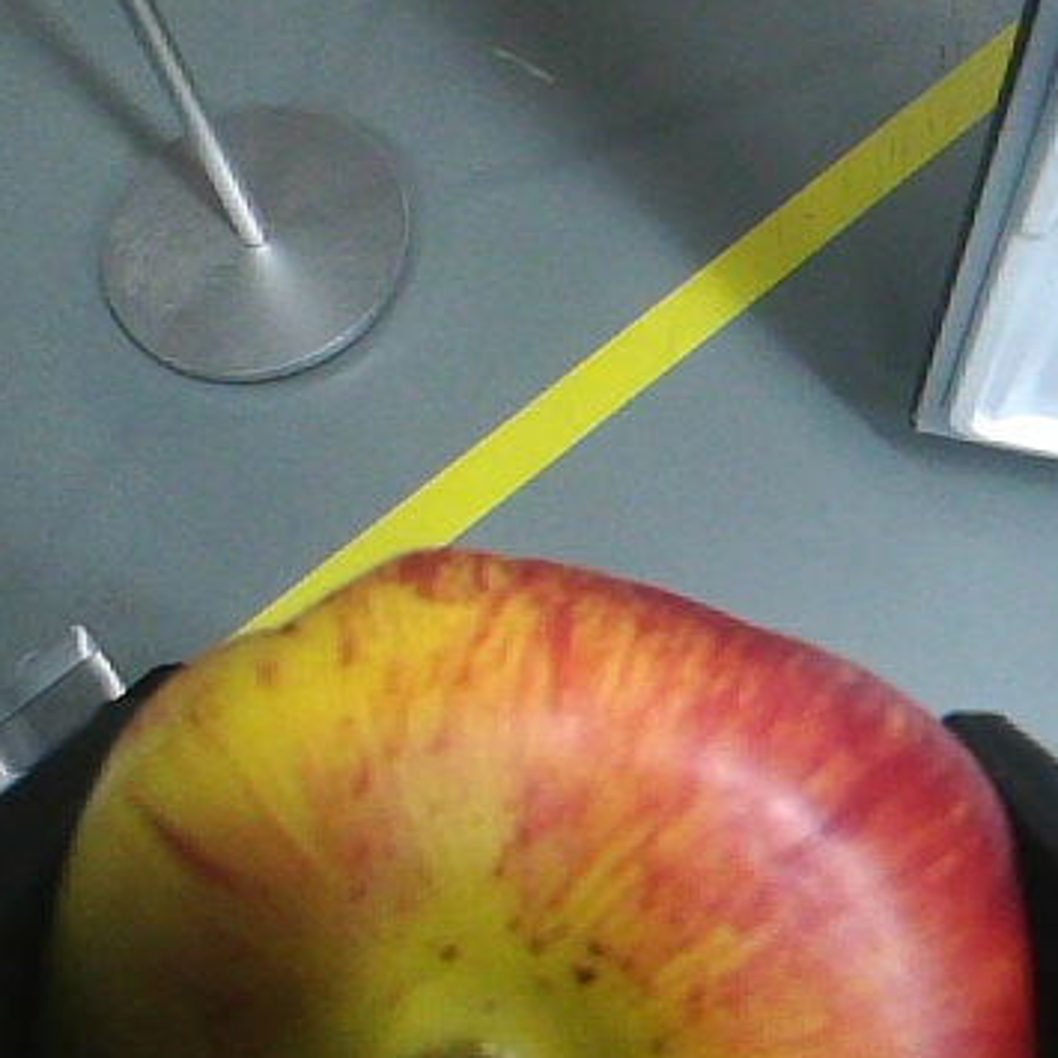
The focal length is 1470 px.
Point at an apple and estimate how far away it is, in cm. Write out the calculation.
Location: (526, 883)
Edges: (64, 880), (1014, 880)
Span in the image = 1014 - 64 = 950 px
True span ≈ 6.0 cm
Depth = focal length * true span / span in the image = 1470 * 6.0 / 950 = 9.3 cm
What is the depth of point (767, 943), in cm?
8.6
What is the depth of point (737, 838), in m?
0.088
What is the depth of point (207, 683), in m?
0.096
